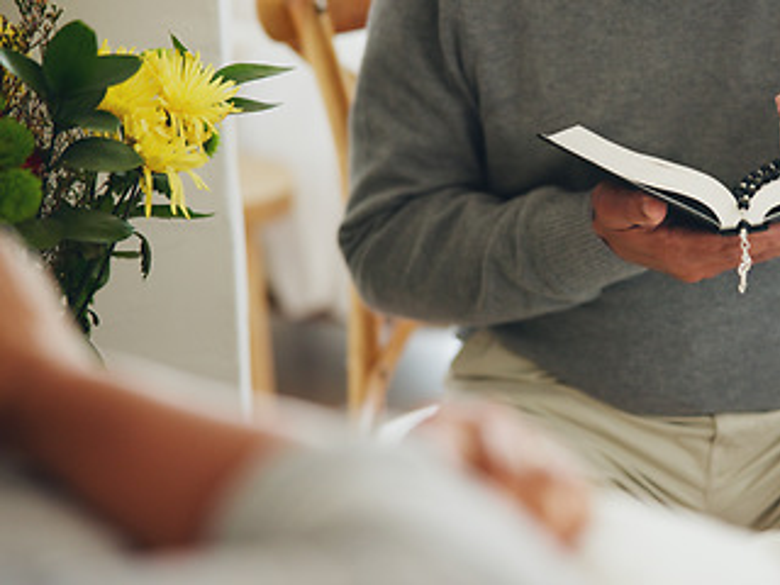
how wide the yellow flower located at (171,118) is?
9.8 centimeters
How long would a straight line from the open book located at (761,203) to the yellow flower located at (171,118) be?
37.7 centimeters
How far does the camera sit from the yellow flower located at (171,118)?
117.9 centimeters
